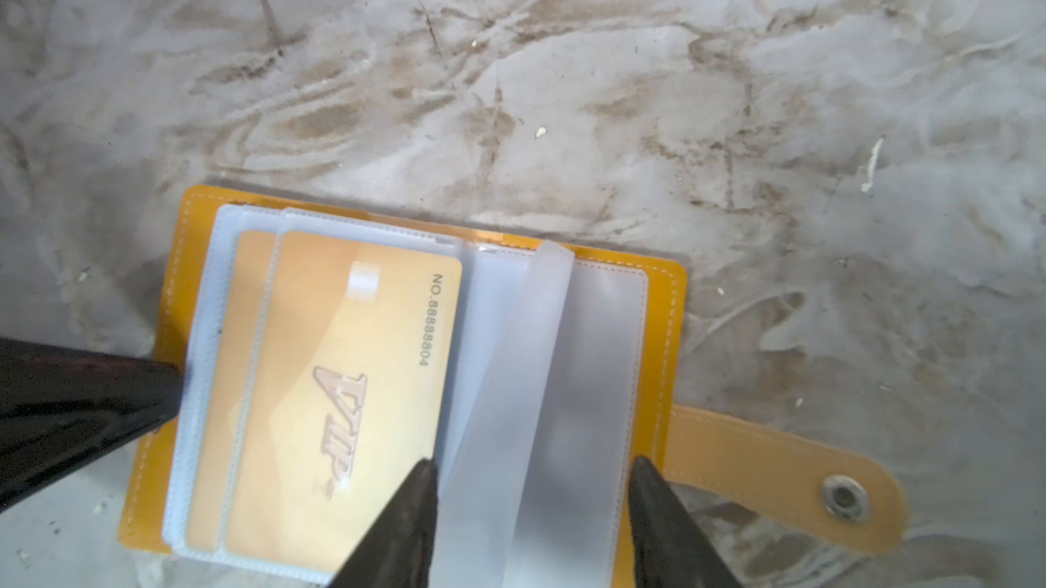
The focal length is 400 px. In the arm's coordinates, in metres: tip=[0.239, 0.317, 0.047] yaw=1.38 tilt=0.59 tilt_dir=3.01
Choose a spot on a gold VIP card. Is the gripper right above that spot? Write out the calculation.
Gold VIP card: pixel (341, 393)
Going straight down, the gripper lands at: (531, 454)
Offset right in the image ≈ -0.055 m
Offset up in the image ≈ 0.015 m
Image right, in the arm's axes = (cos(yaw), sin(yaw)) = (cos(1.38), sin(1.38)) = (0.190, 0.982)
Image up, in the arm's axes = (-sin(yaw), cos(yaw)) = (-0.982, 0.190)
Move = offset right × image right + offset up × image up = -0.055 × (0.190, 0.982) + 0.015 × (-0.982, 0.190) = (-0.025, -0.051) m
Goal = tip + move = (0.239, 0.317) + (-0.025, -0.051) = (0.214, 0.266) m
Length of the move = √((-0.025)² + (-0.051)²) = 0.057 m
Lined up (within 0.02 m)? 0.057 ≥ 0.02, so no
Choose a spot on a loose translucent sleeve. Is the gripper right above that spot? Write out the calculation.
Loose translucent sleeve: pixel (508, 370)
Going straight down, the gripper lands at: (531, 454)
Offset right in the image ≈ -0.007 m
Offset up in the image ≈ 0.021 m
Image right, in the arm's axes = (cos(yaw), sin(yaw)) = (cos(1.38), sin(1.38)) = (0.190, 0.982)
Image up, in the arm's axes = (-sin(yaw), cos(yaw)) = (-0.982, 0.190)
Move = offset right × image right + offset up × image up = -0.007 × (0.190, 0.982) + 0.021 × (-0.982, 0.190) = (-0.022, -0.003) m
Goal = tip + move = (0.239, 0.317) + (-0.022, -0.003) = (0.217, 0.314) m
Length of the move = √((-0.022)² + (-0.003)²) = 0.022 m
Lined up (within 0.02 m)? 0.022 ≥ 0.02, so no
